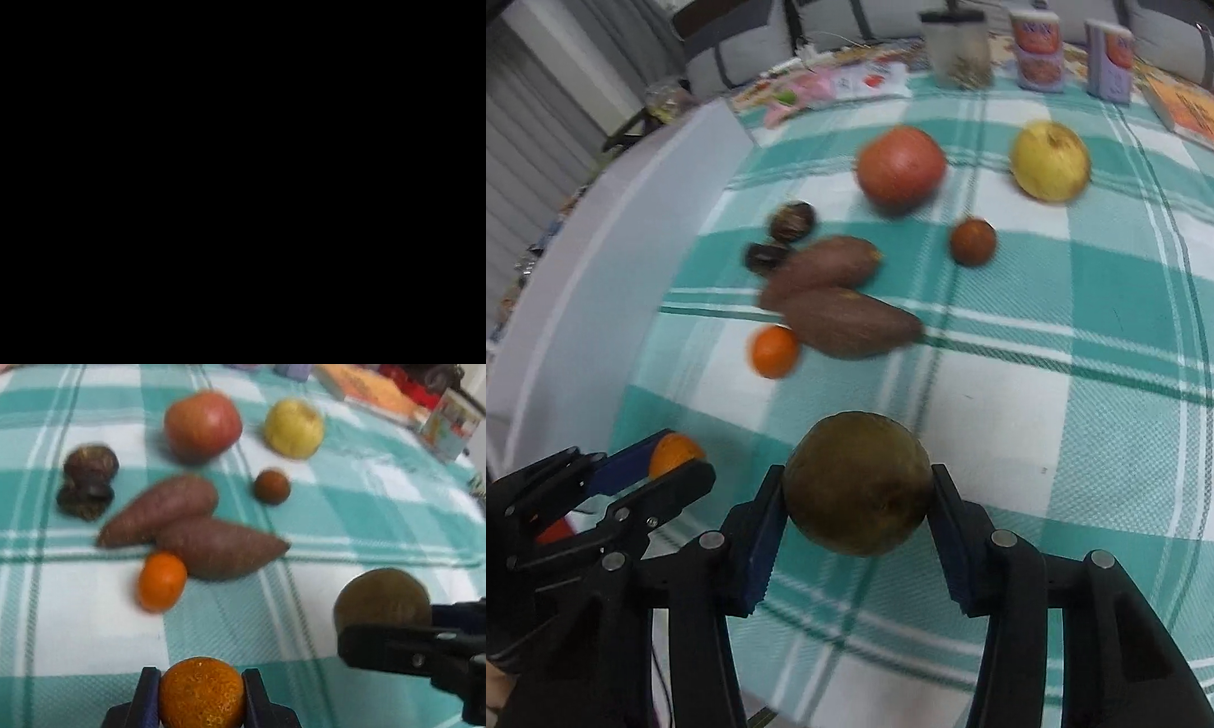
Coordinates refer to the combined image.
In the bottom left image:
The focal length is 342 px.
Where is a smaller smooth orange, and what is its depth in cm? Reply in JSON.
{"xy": [163, 582], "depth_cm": 18.5}
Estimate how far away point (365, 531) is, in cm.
29.2
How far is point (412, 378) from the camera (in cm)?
98.0
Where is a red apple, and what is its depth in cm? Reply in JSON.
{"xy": [201, 425], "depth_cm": 24.6}
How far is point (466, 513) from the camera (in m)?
0.391
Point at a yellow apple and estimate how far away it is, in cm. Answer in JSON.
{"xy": [294, 427], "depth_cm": 30.1}
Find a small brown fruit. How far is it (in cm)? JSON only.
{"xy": [272, 485], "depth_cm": 26.4}
